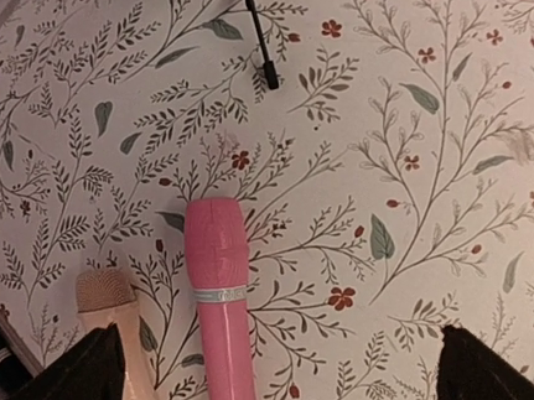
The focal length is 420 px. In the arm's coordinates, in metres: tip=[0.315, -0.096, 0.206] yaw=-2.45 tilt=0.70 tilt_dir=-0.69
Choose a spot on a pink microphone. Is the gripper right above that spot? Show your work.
Pink microphone: at (216, 245)
Spot straight below the gripper: (324, 280)
Error right in the picture ≈ -0.068 m
Error up in the picture ≈ 0.026 m
Picture right, in the arm's axes = (cos(yaw), sin(yaw)) = (cos(-2.45), sin(-2.45)) = (-0.770, -0.638)
Picture up, in the arm's axes = (-sin(yaw), cos(yaw)) = (0.638, -0.770)
Move = error right · picture right + error up · picture up = -0.068 · (-0.770, -0.638) + 0.026 · (0.638, -0.770) = (0.069, 0.023) m
New position = tip + move = (0.315, -0.096) + (0.069, 0.023) = (0.384, -0.073) m
Distance to move = √(0.069² + 0.023²) = 0.073 m
Lined up (within 0.02 m)? 0.073 ≥ 0.02, so no
